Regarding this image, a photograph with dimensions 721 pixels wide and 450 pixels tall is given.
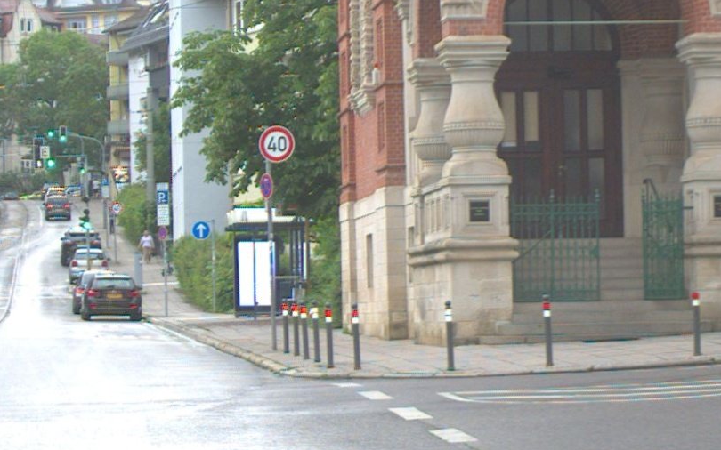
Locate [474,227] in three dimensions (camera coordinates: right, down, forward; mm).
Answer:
(1688, 31, 45101)

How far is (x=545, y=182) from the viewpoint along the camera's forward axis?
162 feet

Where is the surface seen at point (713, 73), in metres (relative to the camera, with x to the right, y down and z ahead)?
(5.62, -2.40, 49.08)

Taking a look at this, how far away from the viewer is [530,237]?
1771 inches

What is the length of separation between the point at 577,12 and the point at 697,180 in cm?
483

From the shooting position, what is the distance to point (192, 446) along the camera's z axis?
76.9 feet

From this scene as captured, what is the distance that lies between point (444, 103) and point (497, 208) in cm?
805

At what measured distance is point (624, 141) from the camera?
49.6 m

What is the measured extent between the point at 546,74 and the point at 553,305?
5.65 meters

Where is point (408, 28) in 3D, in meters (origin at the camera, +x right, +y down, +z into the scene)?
(0.84, -3.48, 54.41)

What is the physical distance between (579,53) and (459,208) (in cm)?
371

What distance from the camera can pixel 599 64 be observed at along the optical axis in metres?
49.6

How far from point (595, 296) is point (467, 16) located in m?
5.79

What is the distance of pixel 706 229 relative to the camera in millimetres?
45353

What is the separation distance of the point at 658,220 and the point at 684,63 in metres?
2.54

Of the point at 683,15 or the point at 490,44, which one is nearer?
the point at 490,44

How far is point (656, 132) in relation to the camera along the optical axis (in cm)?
4945

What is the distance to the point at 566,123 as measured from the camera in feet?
163

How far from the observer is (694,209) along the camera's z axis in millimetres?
45509
